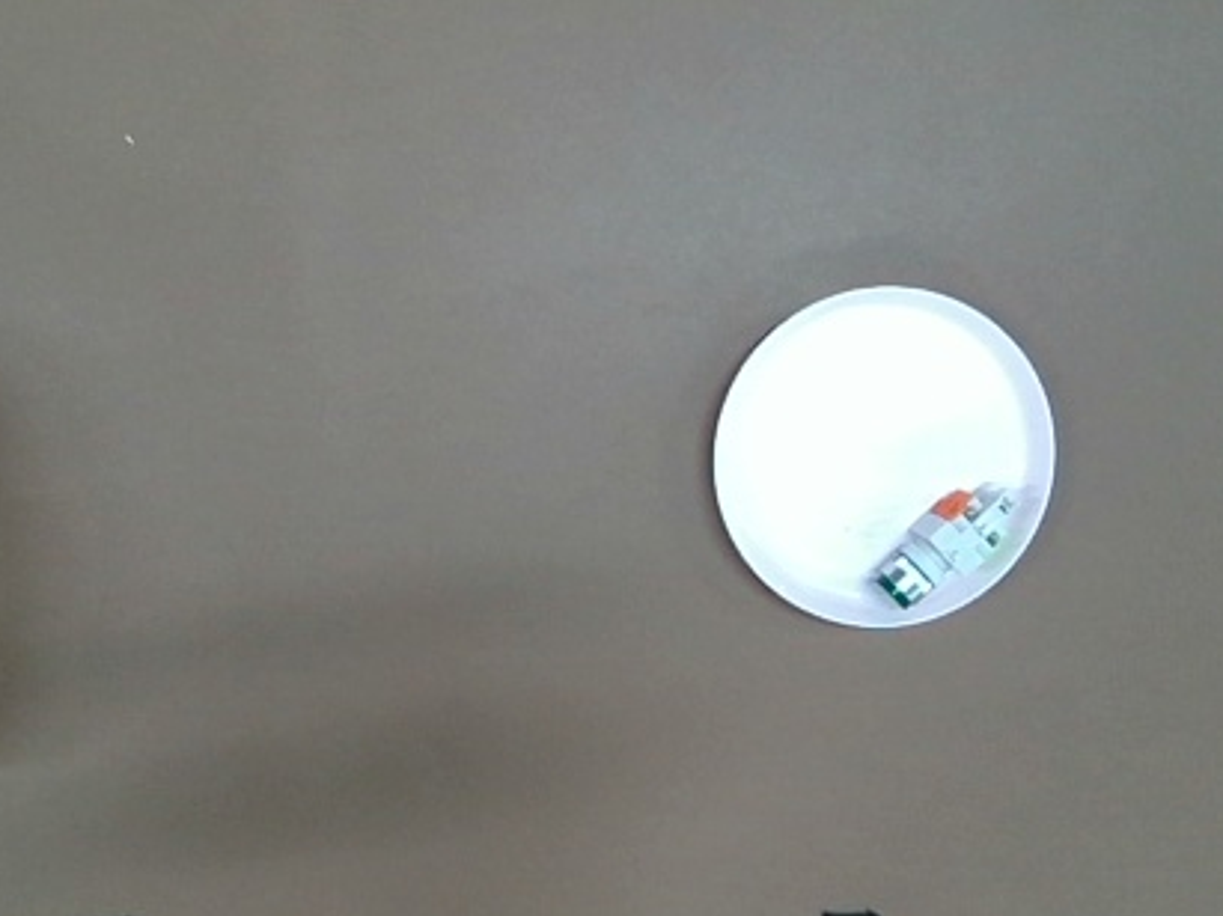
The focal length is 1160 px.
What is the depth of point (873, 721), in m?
0.655
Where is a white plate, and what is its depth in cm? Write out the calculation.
Position in the image: (885, 397)
Edges: (885, 286), (885, 626)
Size in the image = 626 - 286 = 340 px
True size ≈ 18.4 cm
Distance = focal length * true size / size in the image = 1160 * 18.4 / 340 = 62.8 cm
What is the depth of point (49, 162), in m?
0.622
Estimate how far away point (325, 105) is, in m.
0.616
